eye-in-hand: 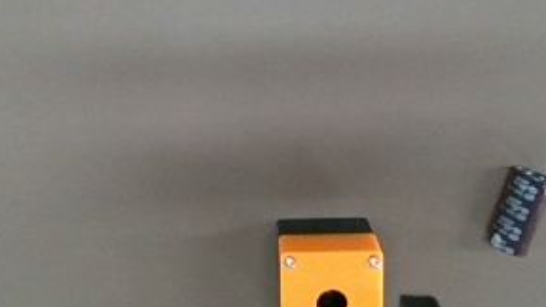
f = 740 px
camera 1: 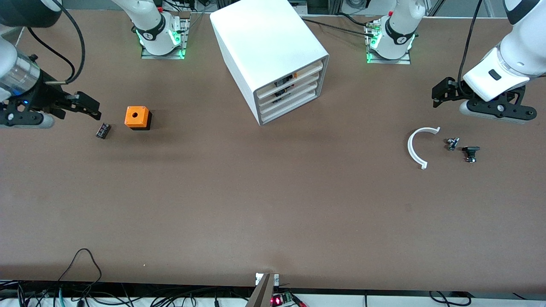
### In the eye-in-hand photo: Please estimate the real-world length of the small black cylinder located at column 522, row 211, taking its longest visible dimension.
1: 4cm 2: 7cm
2

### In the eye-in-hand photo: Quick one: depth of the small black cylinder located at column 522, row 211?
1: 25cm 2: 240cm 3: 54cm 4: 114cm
3

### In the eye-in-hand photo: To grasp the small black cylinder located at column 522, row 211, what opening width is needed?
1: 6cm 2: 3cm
2

